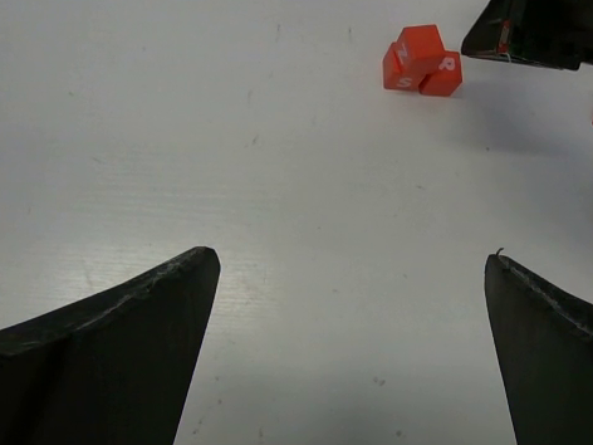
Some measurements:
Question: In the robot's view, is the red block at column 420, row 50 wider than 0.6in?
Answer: Yes.

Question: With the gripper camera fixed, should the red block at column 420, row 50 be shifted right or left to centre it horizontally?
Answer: Left.

